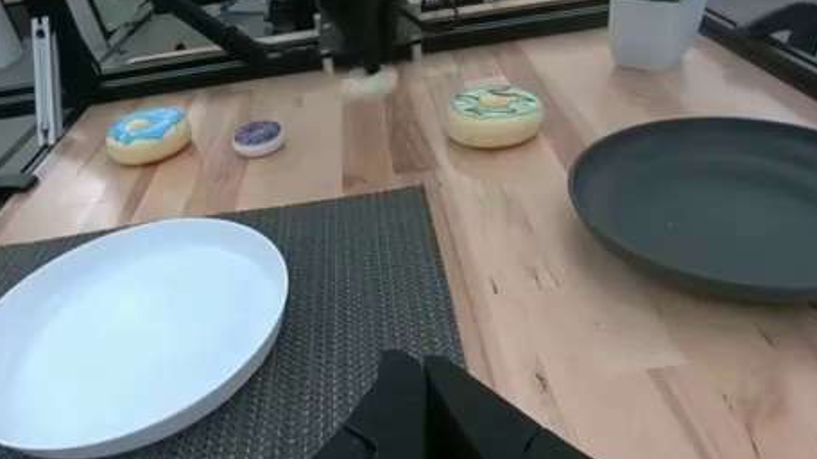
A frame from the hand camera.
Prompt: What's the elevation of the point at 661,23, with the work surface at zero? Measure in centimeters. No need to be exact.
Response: 5 cm

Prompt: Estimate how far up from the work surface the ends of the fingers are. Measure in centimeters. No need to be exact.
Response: 15 cm

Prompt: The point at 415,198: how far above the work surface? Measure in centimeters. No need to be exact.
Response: 0 cm

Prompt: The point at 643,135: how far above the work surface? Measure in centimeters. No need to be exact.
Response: 2 cm

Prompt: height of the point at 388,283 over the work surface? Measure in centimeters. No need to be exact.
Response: 0 cm

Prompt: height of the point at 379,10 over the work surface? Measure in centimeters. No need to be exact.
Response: 11 cm

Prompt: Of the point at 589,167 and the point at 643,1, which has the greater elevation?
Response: The point at 643,1

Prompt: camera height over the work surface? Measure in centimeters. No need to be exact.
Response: 23 cm

